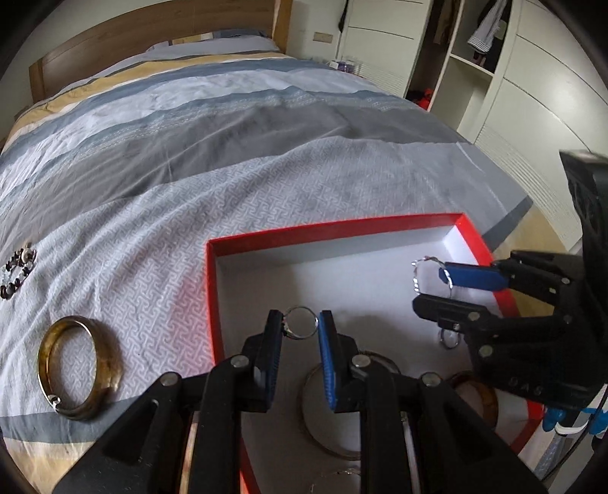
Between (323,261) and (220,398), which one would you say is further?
(323,261)

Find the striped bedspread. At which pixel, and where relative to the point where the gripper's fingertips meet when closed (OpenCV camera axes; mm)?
(228, 151), offset (-77, -147, 95)

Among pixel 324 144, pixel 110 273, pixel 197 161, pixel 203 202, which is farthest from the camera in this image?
pixel 324 144

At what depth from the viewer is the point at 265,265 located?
0.15 meters

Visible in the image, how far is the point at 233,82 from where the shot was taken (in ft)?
1.40

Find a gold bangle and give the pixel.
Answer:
(78, 366)

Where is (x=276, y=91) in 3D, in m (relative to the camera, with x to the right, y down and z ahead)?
(-0.048, -0.326, 0.379)

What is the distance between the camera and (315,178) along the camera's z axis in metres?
0.21

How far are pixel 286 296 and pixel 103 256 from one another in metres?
0.15

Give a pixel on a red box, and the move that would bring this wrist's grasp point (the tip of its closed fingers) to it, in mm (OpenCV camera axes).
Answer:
(322, 233), offset (13, -48, 9)

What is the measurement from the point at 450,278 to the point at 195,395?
0.594ft

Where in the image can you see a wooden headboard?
(152, 30)

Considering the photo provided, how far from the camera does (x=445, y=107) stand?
41.92 inches

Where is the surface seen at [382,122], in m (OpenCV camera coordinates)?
(0.142, -0.233, 0.343)

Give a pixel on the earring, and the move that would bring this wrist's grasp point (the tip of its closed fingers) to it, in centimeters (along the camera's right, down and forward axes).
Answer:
[421,272], offset (9.8, -2.2, 3.9)

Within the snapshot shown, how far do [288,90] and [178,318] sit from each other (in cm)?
45.6

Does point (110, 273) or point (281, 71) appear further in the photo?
point (281, 71)

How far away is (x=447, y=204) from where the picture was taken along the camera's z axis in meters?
0.23

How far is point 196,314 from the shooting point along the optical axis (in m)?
0.13

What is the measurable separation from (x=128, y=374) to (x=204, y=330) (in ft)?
0.20

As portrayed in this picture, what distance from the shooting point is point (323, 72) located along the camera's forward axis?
606 mm

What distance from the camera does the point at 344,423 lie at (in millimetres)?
106

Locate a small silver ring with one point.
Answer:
(301, 322)
